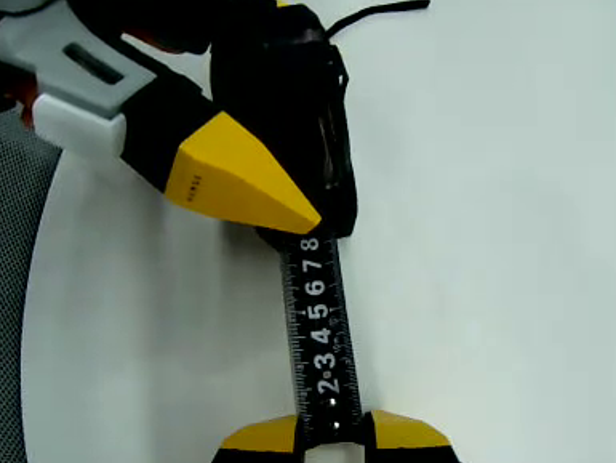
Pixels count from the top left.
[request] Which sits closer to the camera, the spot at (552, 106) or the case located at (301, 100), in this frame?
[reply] The case located at (301, 100), it seems.
